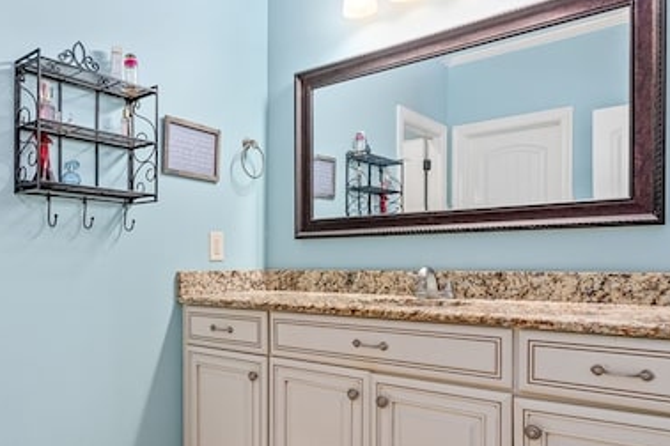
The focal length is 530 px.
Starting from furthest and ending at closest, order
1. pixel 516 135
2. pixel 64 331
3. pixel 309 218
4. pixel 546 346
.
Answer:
pixel 309 218 → pixel 516 135 → pixel 64 331 → pixel 546 346

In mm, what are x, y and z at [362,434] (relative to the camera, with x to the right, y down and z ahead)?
(77, 634, 1574)

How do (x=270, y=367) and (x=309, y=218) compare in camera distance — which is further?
(x=309, y=218)

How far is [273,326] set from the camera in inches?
70.5

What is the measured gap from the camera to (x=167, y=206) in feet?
6.80

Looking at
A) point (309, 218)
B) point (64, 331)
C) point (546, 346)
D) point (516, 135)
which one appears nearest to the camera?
point (546, 346)

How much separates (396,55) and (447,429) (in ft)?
4.76

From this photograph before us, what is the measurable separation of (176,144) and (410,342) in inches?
48.3

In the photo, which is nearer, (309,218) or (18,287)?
(18,287)

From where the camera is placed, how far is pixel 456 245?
6.75 ft

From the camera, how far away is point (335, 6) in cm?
243

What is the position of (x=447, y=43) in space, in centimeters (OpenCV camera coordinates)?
(40, -66, 211)

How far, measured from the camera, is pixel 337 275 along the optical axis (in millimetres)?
2288

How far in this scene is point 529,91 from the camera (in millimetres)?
1962

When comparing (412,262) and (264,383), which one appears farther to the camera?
(412,262)

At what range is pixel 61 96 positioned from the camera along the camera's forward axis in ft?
5.65

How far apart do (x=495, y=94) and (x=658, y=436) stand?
1.22 metres

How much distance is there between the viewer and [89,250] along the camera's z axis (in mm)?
1769

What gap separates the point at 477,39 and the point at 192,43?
112cm

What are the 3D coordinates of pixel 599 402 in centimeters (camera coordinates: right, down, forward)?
(59, 41, 127)

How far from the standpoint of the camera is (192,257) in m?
2.16

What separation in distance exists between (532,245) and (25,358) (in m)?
1.71

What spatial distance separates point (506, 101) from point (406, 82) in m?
0.41
